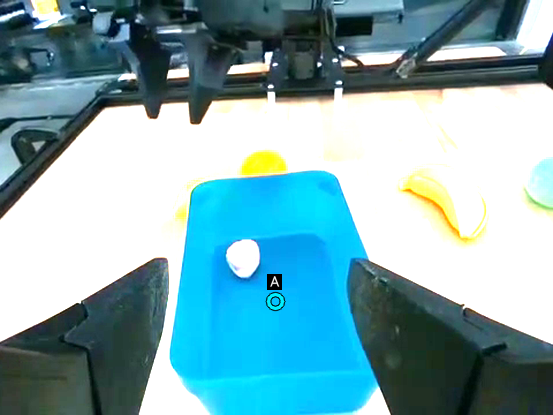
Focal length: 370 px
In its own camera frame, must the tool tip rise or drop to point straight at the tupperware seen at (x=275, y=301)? Down.
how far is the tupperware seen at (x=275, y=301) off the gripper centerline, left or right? 29 mm right.
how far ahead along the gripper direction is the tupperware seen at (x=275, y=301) ~165 mm.
